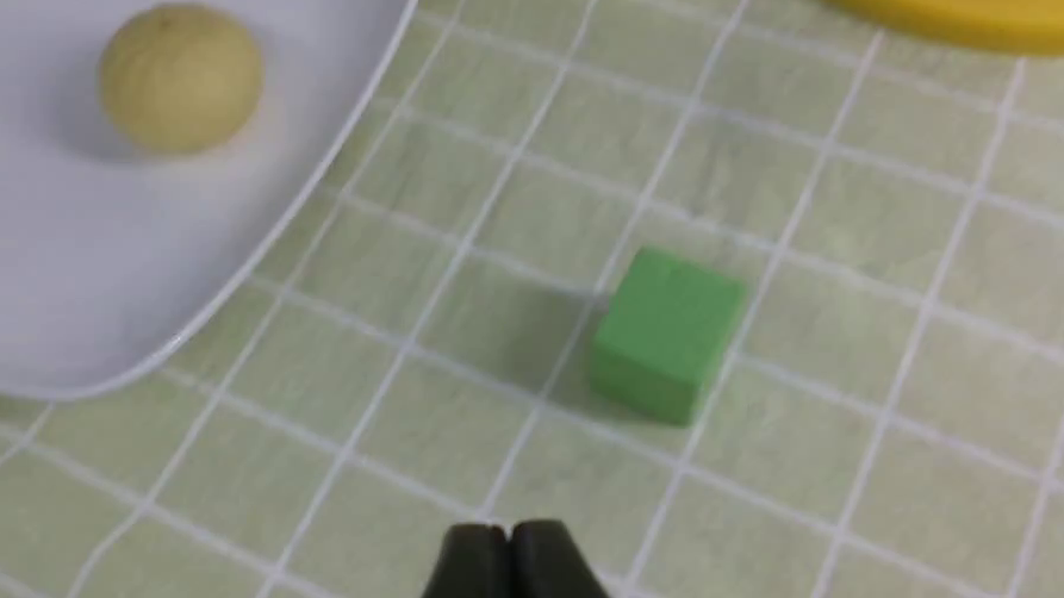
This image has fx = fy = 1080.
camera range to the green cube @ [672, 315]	31.7 centimeters
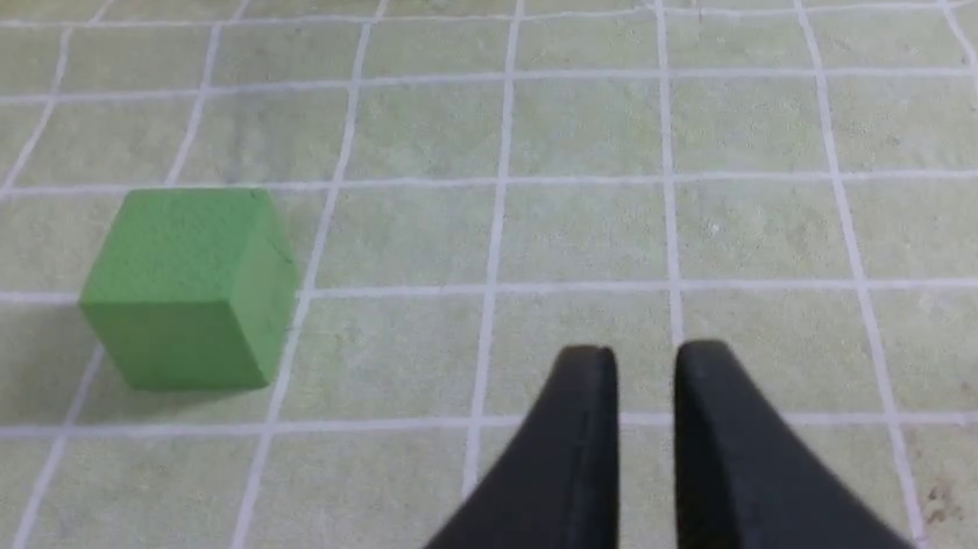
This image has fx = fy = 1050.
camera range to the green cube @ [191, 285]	23.9 centimeters
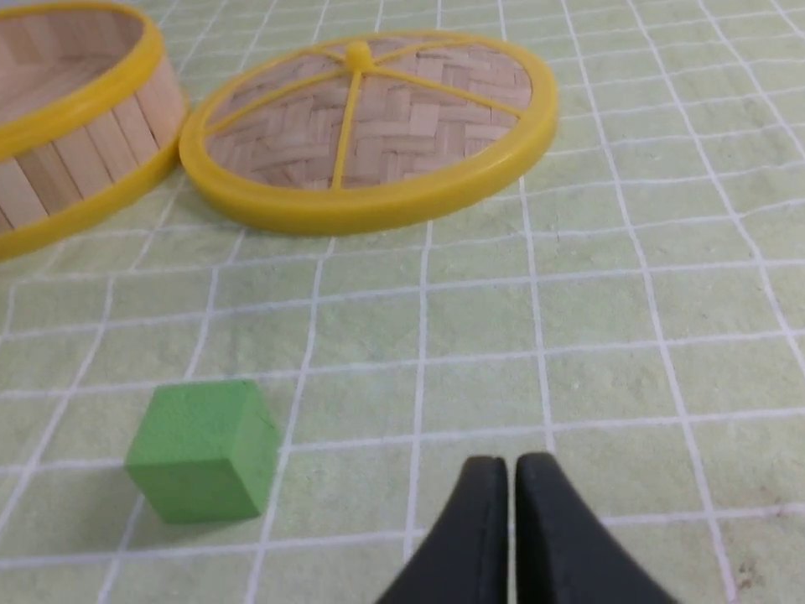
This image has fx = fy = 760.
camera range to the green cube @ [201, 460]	23.9 centimeters
